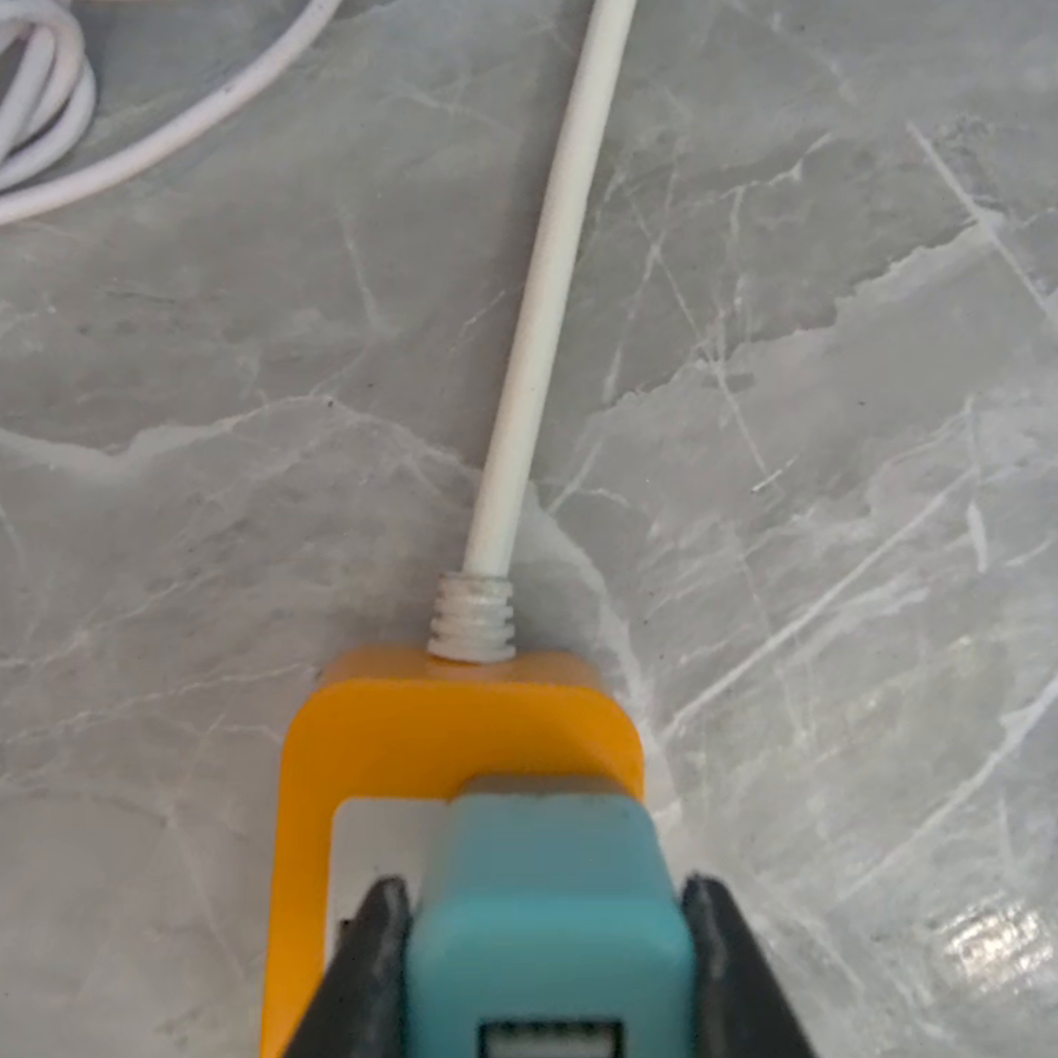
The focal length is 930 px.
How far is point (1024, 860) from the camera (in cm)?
16.1
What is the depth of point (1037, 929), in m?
0.160
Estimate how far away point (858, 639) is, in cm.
16.3
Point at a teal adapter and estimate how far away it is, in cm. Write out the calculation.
Pixel: (551, 1026)
Opposite edges: (406, 1013), (691, 1013)
Apparent span = 691 - 406 = 285 px
Physical span ≈ 2.4 cm
Depth = focal length * physical span / apparent span = 930 * 2.4 / 285 = 7.8 cm
